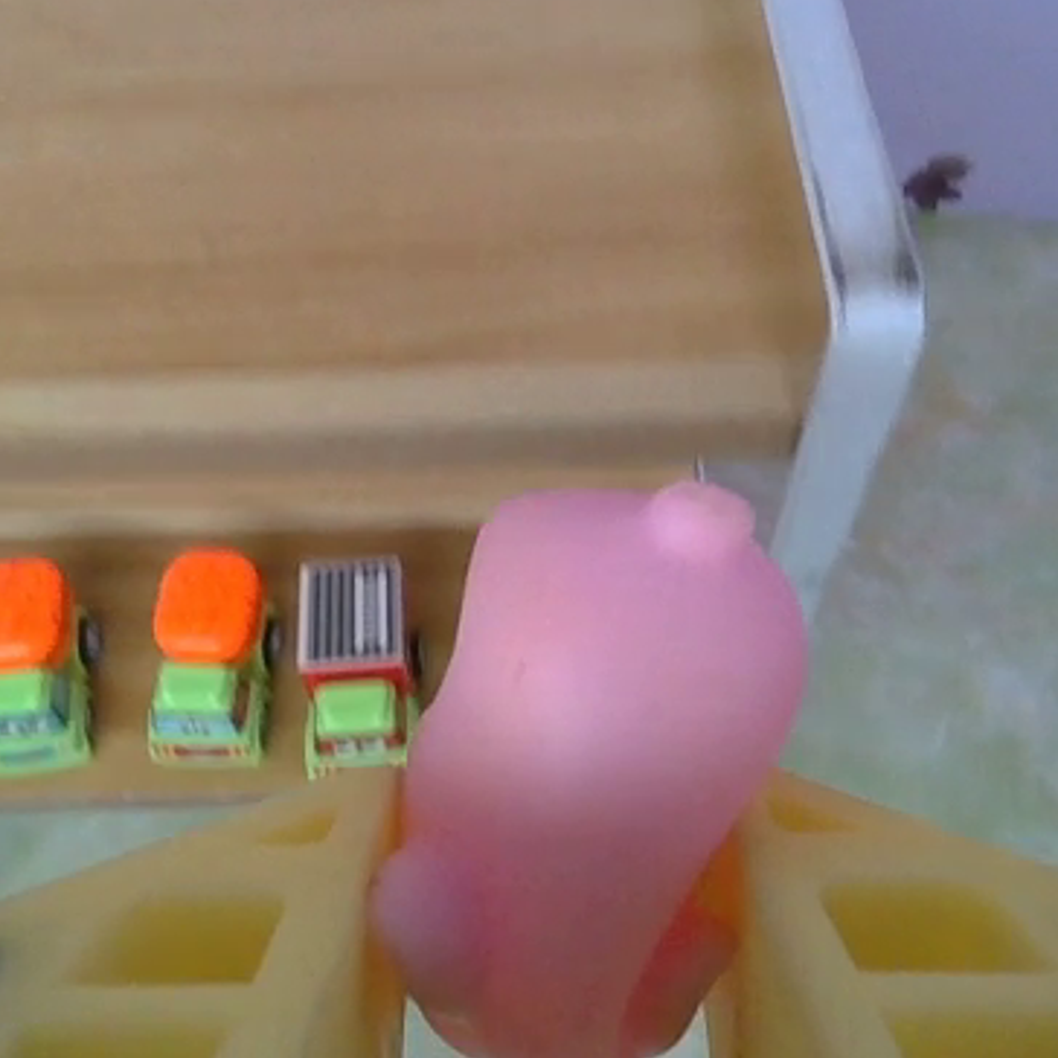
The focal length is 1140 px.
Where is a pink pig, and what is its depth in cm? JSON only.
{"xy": [611, 719], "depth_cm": 7.2}
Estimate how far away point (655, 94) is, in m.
0.197
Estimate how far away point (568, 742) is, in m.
0.072
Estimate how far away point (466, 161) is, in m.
0.188
